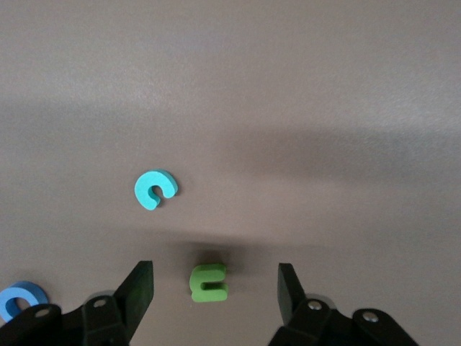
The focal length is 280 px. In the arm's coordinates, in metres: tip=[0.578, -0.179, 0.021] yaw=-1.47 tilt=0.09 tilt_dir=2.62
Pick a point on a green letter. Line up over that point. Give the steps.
Green letter: at (210, 281)
Where the gripper would land: (218, 264)
Offset right in the picture ≈ -0.007 m
Offset up in the picture ≈ -0.015 m
Picture right, in the arm's axes = (cos(yaw), sin(yaw)) = (cos(-1.47), sin(-1.47)) = (0.101, -0.995)
Picture up, in the arm's axes = (-sin(yaw), cos(yaw)) = (0.995, 0.101)
Move = offset right × picture right + offset up × picture up = -0.007 × (0.101, -0.995) + (-0.015) × (0.995, 0.101) = (-0.016, 0.005) m
New position = tip + move = (0.578, -0.179) + (-0.016, 0.005) = (0.562, -0.174) m
Length of the move = √((-0.016)² + 0.005²) = 0.017 m
Lined up to begin with (within 0.02 m)? 0.017 < 0.02, so yes
